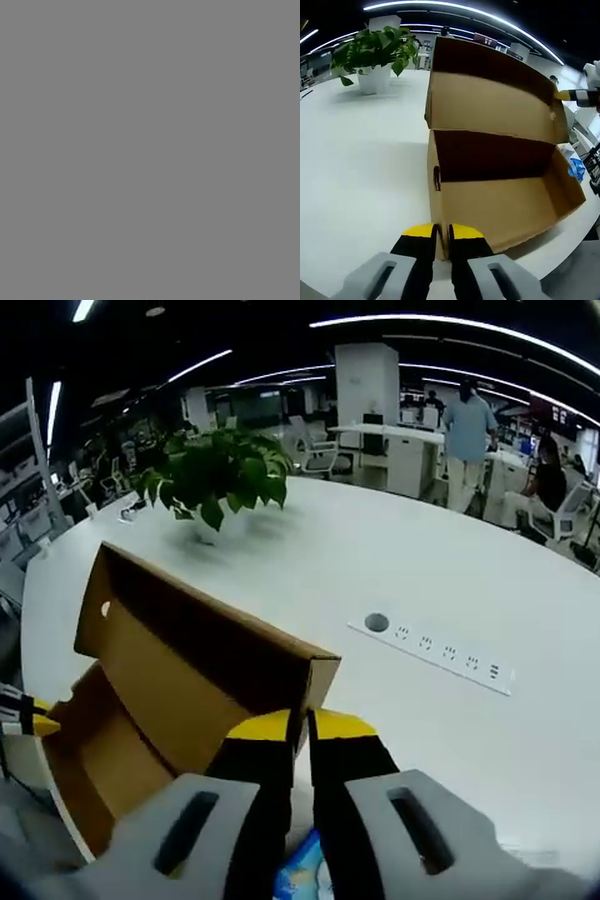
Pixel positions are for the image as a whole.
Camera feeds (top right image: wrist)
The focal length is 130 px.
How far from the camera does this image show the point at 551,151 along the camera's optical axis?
0.228m

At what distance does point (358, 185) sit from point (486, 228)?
218 millimetres

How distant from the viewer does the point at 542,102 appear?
0.262m

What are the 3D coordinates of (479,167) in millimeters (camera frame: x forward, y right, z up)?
(219, 50, -29)

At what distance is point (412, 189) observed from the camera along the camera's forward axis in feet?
0.660

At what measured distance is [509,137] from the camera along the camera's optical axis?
0.189m

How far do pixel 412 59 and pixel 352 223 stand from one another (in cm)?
58.4

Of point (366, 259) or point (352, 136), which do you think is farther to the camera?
point (352, 136)

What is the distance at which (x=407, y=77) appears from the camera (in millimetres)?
660

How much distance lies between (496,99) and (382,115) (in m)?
0.299

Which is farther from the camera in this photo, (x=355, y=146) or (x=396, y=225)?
(x=355, y=146)

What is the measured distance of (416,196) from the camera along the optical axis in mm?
195

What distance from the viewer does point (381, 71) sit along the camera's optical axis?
383 millimetres

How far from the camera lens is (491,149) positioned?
0.200 metres

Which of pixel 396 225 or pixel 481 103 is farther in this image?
pixel 481 103

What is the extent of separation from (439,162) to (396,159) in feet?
0.315

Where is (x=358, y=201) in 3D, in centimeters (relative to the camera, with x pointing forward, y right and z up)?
(16.1, -14.6, -7.8)

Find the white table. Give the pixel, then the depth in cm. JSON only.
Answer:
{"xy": [331, 169], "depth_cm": 18.2}

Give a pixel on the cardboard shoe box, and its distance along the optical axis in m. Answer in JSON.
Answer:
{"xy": [500, 206], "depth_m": 0.194}
